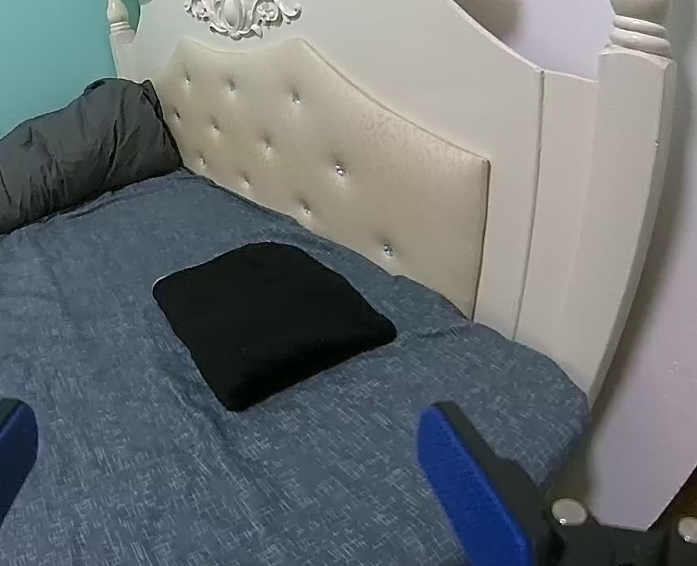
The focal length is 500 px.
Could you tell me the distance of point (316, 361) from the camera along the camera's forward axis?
1.832 ft

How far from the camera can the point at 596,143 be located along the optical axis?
0.42 m

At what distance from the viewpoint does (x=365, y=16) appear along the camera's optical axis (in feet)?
1.87

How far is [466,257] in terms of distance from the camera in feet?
2.02

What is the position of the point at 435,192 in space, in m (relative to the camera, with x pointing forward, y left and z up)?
(0.603, -0.110, 0.108)

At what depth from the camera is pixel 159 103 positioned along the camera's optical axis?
3.620ft

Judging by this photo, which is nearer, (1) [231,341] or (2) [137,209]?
(1) [231,341]

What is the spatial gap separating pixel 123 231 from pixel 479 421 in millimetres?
781

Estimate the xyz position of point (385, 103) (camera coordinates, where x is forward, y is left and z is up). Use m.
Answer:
(0.620, -0.055, 0.230)

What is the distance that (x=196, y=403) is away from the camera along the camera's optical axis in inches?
21.19

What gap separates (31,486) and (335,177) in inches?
23.19

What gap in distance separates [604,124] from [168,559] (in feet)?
1.80

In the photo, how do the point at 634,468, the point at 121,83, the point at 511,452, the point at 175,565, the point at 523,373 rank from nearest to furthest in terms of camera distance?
the point at 175,565 < the point at 511,452 < the point at 523,373 < the point at 634,468 < the point at 121,83

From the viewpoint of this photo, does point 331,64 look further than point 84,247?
No

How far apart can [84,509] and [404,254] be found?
0.51 m

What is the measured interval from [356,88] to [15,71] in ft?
3.56

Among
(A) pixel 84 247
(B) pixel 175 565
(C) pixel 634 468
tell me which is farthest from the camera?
(A) pixel 84 247

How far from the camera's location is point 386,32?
22.16 inches

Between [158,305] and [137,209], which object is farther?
[137,209]

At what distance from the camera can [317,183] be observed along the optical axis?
78.2 centimetres

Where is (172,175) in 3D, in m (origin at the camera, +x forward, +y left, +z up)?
(1.101, 0.408, 0.254)

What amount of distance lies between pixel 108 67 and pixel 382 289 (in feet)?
3.76

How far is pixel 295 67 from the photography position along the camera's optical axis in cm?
70.3
